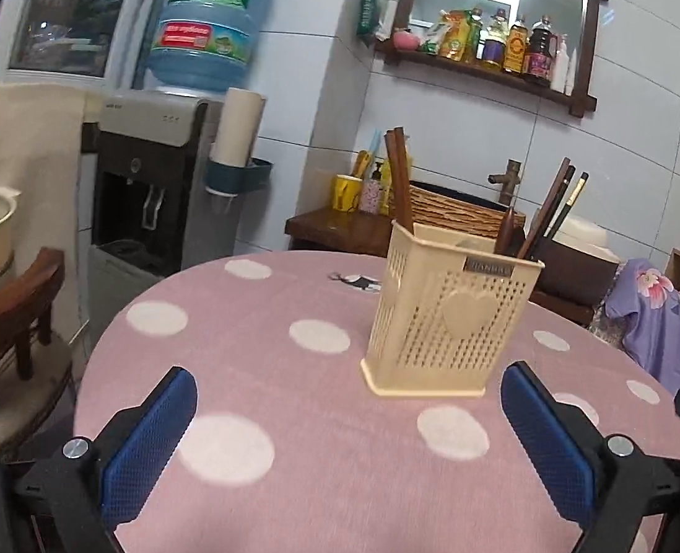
> Does pixel [191, 223] or pixel [305, 369] sit farther from the camera?
pixel [191, 223]
> Am I right that pixel [30, 257] is closer to the camera than pixel [576, 85], or not? Reply YES or NO.
YES.
> Between pixel [325, 110] and pixel [615, 289], which is further from where the shot was taken?
pixel [325, 110]
> Taking depth into account, what's the distance between pixel [305, 369] and pixel [335, 1] (meters)? Just the number.
0.898
> How far off is pixel [335, 1] from whoever took this picture (meters)? Just the number.
0.786
